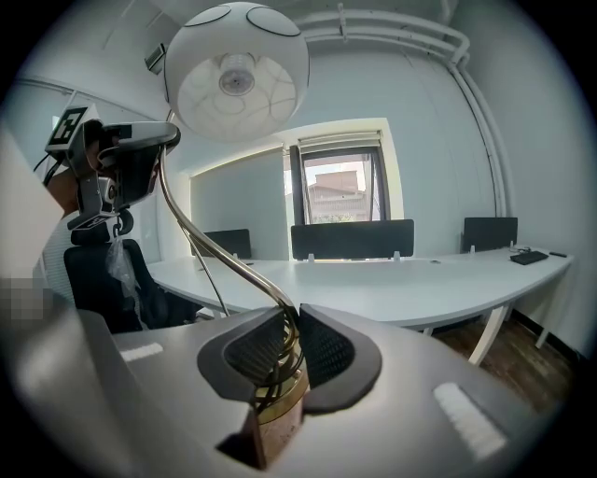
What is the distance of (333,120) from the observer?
25.46 inches

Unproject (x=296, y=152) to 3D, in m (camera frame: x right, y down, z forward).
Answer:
(-0.011, -0.454, 0.690)

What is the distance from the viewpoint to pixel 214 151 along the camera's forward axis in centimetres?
59.3

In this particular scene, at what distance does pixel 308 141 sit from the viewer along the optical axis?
71.2cm

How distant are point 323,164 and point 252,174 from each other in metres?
0.40

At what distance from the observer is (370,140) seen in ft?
1.96

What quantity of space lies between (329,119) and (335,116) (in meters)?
0.04

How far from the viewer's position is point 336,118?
2.114 ft

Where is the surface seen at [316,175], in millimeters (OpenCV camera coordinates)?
(106, -354, 772)

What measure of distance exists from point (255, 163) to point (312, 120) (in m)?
0.41

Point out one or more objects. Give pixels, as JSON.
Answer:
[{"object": "long curved table", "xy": [391, 289]}, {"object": "globe", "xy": [237, 71]}]

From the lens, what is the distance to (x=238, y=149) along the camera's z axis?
2.065ft

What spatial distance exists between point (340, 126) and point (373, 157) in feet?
0.89

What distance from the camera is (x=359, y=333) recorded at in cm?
6.0

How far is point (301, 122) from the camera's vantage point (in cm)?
66.0
